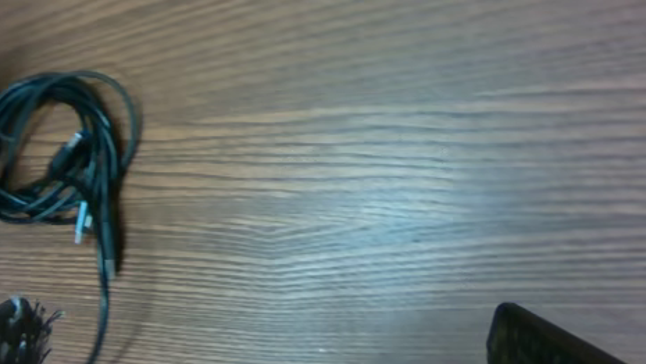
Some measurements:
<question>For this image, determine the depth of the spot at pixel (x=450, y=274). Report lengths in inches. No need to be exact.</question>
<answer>around 10in</answer>
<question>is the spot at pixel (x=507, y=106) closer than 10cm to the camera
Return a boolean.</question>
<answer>false</answer>
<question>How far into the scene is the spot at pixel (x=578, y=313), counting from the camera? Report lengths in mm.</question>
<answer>around 238mm</answer>
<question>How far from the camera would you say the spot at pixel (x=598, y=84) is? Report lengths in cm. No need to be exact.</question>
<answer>around 26cm</answer>
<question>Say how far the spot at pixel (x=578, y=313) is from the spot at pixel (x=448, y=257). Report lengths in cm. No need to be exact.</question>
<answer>around 6cm</answer>
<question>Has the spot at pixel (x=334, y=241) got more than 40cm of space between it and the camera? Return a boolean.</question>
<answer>false</answer>
